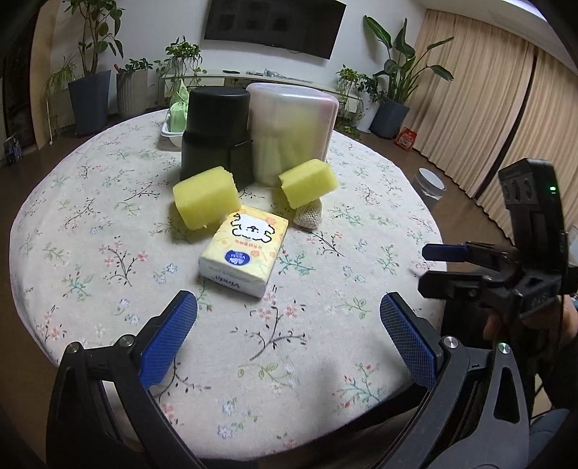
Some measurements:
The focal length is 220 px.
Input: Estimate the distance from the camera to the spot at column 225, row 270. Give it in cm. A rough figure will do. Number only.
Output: 15
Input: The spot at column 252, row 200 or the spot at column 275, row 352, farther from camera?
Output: spot at column 252, row 200
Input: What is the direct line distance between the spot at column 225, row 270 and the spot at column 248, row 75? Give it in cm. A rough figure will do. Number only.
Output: 206
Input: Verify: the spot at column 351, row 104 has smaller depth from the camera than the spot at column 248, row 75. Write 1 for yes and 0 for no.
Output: 0
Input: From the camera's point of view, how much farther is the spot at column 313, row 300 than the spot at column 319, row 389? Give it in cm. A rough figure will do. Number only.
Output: 6
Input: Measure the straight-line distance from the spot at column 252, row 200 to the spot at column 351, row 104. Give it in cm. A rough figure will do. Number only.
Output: 240
